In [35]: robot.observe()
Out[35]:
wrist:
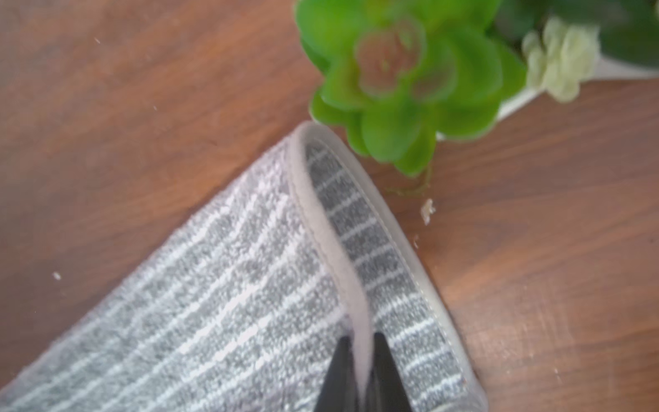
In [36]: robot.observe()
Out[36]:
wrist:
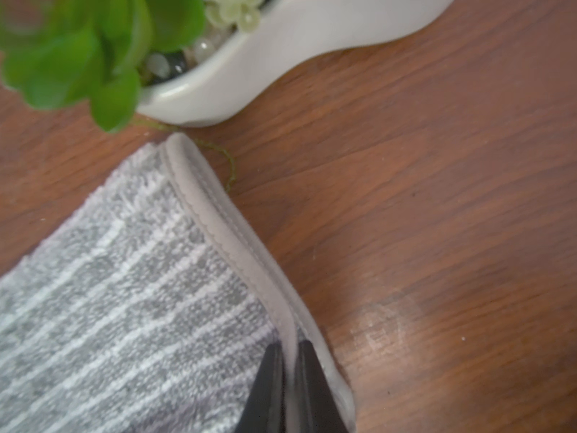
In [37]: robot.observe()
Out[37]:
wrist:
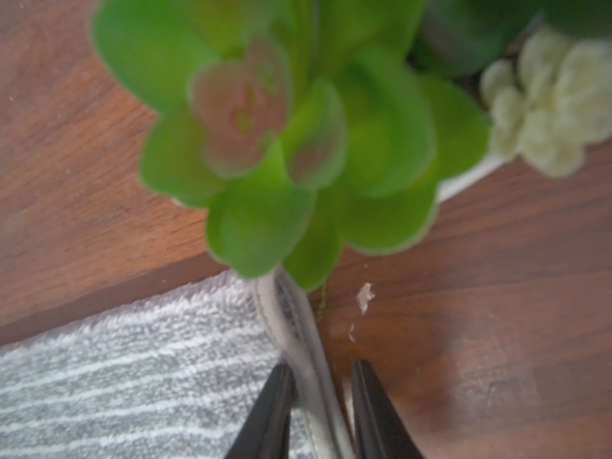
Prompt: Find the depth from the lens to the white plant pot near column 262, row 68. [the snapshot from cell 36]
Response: 8.6 cm.

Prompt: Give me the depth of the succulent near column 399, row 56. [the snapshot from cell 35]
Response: 6.2 cm.

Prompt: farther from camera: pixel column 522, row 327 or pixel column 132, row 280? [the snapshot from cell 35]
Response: Pixel column 132, row 280.

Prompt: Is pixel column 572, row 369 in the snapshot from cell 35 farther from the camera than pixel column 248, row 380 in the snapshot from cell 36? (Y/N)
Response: Y.

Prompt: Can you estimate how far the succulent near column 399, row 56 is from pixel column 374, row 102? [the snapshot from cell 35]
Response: 1.1 cm.

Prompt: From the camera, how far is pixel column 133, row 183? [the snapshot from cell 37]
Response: 11.9 cm.

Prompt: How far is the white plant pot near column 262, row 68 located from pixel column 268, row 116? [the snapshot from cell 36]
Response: 2.5 cm.

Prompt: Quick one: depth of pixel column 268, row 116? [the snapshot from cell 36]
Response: 11.0 cm.

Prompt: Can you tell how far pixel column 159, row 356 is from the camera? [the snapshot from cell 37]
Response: 11.2 cm.

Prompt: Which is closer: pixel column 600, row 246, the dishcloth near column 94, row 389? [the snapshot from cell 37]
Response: Pixel column 600, row 246.

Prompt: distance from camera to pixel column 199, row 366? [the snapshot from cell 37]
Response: 10.8 cm.

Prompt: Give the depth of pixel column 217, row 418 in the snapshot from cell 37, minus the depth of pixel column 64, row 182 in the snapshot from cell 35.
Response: -7.0 cm.

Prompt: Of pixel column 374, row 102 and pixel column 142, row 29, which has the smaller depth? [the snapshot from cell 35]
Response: Pixel column 374, row 102.

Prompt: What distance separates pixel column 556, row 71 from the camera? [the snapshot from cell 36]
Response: 10.2 cm.

